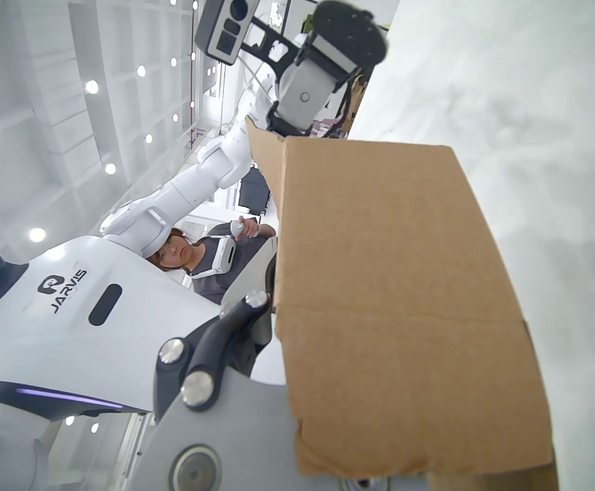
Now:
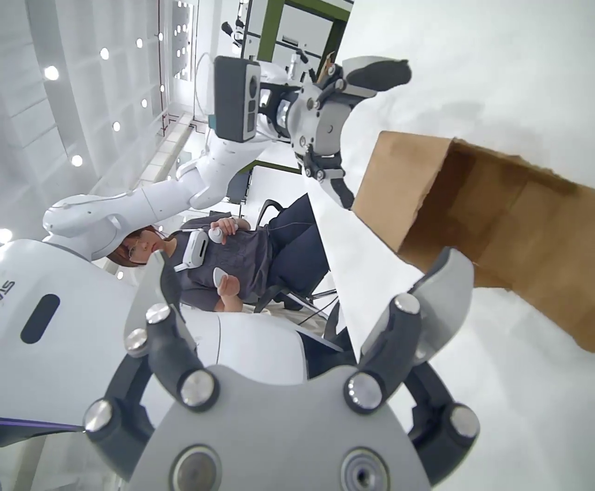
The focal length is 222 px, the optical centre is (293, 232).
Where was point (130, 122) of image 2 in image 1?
[161, 135]
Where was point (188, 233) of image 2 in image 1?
[216, 240]
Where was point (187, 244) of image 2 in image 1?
[216, 250]
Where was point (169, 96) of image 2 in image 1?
[199, 111]
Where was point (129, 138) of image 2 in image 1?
[159, 150]
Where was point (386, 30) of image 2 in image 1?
[416, 65]
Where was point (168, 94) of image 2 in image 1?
[197, 110]
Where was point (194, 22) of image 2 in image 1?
hidden
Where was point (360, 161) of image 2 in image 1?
hidden
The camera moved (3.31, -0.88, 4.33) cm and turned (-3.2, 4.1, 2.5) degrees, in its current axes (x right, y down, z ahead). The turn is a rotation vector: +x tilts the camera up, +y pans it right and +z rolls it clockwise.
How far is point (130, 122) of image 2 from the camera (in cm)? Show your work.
In image 1: (161, 135)
Lens distortion: too large to triangulate
Depth by eye ≈ 500.3 cm
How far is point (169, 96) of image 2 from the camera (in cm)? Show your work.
In image 1: (199, 111)
Lens distortion: too large to triangulate
Depth by eye ≈ 591.4 cm
